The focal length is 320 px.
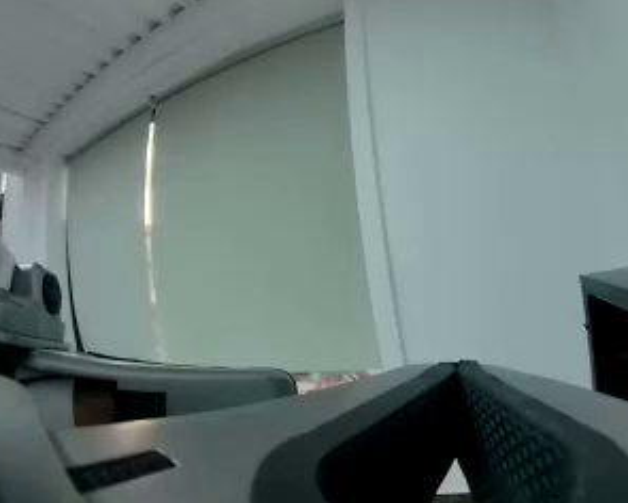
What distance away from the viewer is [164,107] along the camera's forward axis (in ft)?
7.934

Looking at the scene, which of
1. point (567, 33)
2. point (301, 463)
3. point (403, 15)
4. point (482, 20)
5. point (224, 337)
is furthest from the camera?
point (224, 337)

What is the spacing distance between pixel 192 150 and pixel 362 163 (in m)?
1.334

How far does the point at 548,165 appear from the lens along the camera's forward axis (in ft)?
2.997

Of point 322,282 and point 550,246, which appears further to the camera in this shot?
point 322,282

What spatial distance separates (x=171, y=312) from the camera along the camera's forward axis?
90.60 inches

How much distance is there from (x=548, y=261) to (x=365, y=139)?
0.910 meters

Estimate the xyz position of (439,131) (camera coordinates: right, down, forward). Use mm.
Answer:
(473, -482, 1157)

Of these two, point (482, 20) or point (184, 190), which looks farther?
point (184, 190)

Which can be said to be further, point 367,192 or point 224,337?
point 224,337

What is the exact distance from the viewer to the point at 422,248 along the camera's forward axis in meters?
1.212

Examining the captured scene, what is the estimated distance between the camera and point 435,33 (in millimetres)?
1156

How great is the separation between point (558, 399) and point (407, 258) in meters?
1.223

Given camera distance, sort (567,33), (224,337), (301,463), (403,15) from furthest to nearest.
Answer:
(224,337) > (403,15) > (567,33) > (301,463)

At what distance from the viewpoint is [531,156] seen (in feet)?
3.113

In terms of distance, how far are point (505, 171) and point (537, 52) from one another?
54.1 cm

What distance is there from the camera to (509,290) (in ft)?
3.343

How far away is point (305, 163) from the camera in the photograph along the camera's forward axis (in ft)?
5.445

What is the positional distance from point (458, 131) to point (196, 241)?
65.87 inches

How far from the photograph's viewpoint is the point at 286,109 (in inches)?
68.72

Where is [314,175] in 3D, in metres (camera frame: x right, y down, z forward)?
(-0.010, -0.370, 1.629)

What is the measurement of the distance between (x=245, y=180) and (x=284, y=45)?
2.690ft

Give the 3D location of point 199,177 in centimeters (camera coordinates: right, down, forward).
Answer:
(-73.6, -43.9, 212.7)
